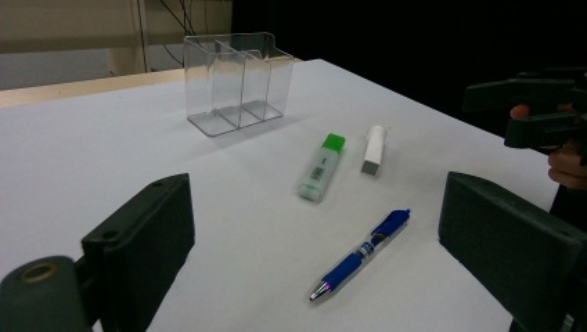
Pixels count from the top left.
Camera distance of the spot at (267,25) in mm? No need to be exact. 1341
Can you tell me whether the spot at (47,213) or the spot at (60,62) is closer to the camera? spot at (47,213)
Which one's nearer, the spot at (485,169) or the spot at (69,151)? spot at (69,151)
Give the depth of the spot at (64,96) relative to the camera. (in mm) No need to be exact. 422
